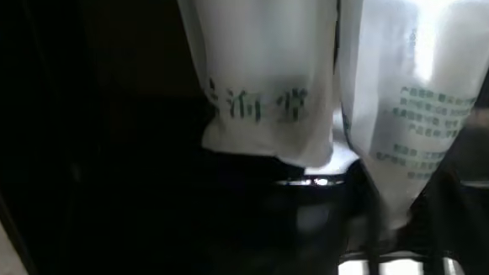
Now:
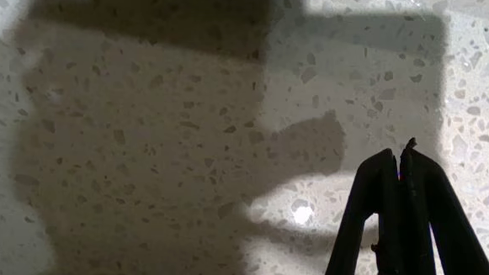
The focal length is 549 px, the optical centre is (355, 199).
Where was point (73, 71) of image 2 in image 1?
out of view
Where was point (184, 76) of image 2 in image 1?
hidden
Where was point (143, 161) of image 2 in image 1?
out of view
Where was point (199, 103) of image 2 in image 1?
out of view
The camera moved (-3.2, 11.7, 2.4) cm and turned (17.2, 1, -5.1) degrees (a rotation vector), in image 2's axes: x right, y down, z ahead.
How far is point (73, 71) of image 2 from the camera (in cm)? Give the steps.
In image 1: out of view, so can't triangulate
Depth ≈ 16.5 cm
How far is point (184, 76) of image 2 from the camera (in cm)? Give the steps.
In image 1: hidden, so can't triangulate
Depth ≈ 17.0 cm
